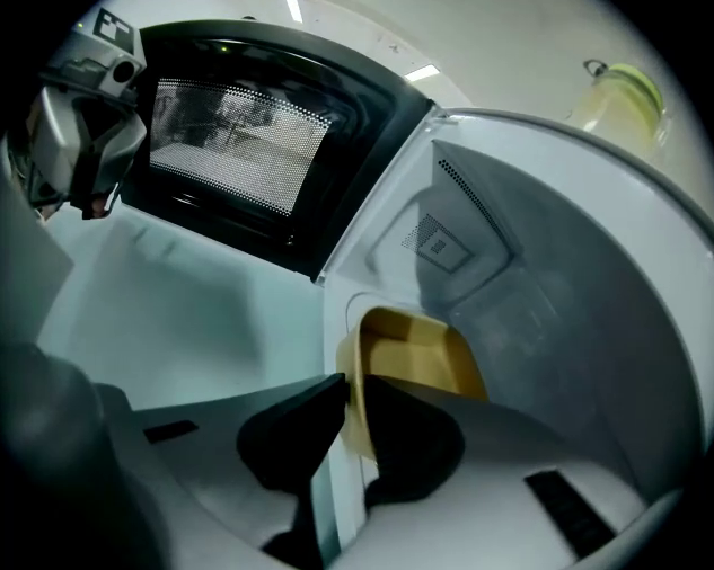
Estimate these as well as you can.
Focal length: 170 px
Assess if the spot at pixel [237, 310] is at a larger distance from the camera than the spot at pixel [273, 294]. -> no
Assess if the spot at pixel [432, 171] is at a larger distance from the camera than the spot at pixel [292, 367]. -> no
Assess if the spot at pixel [320, 202] is at a larger distance from the camera than the spot at pixel [435, 196]. -> yes
Tell me the distance between the spot at pixel [435, 196] and the spot at pixel [432, 171]. Use cm. No need to be exact. Say it as you would aloud. -> three centimetres
